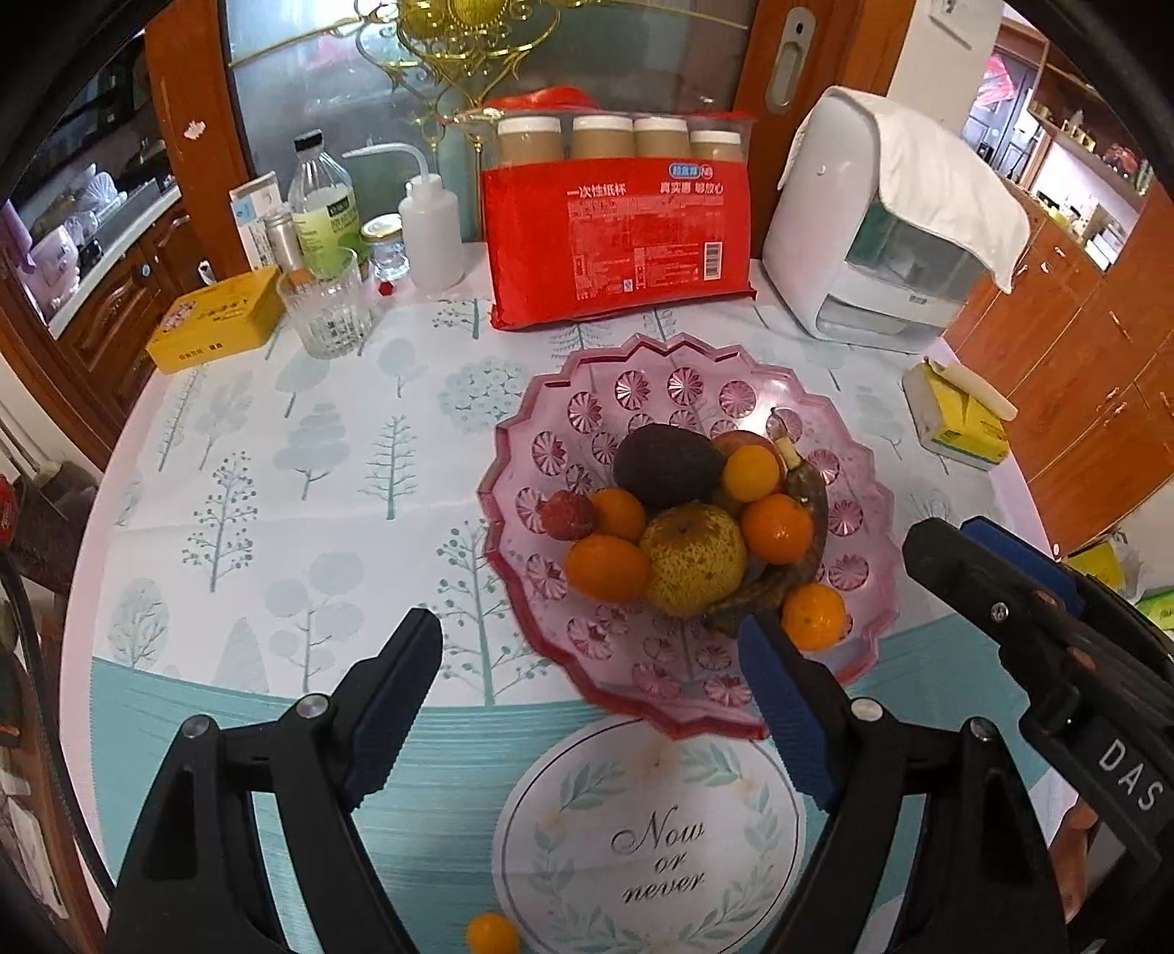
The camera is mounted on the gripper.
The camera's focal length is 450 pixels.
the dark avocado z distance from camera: 27.0cm
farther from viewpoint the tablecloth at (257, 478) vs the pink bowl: the tablecloth
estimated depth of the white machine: 30.9cm
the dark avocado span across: 6.9cm
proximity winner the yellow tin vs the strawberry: the strawberry
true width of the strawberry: 3.2cm
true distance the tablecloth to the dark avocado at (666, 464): 32.8cm
